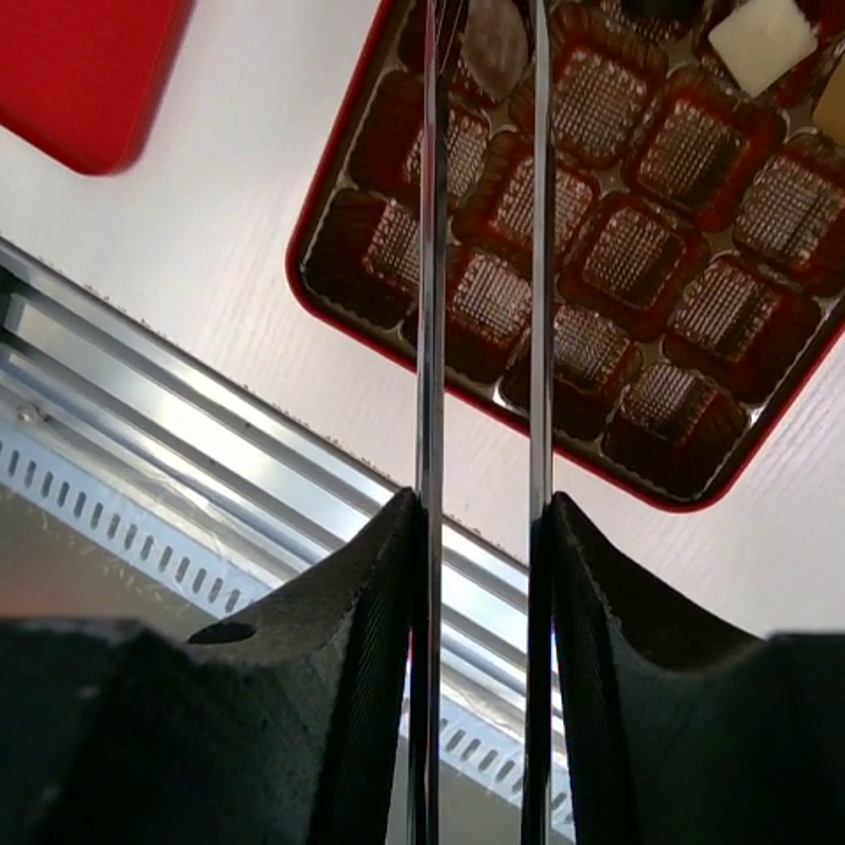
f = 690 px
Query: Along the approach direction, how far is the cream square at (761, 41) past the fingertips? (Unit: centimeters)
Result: About 16 cm along the axis.
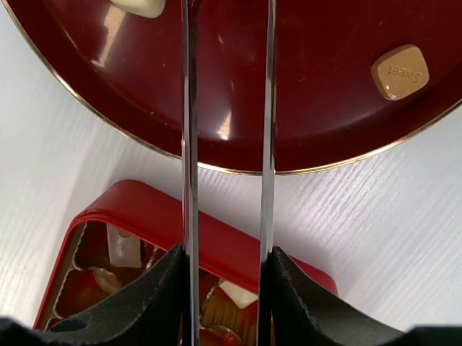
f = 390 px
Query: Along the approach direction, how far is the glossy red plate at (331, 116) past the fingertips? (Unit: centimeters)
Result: About 11 cm along the axis.
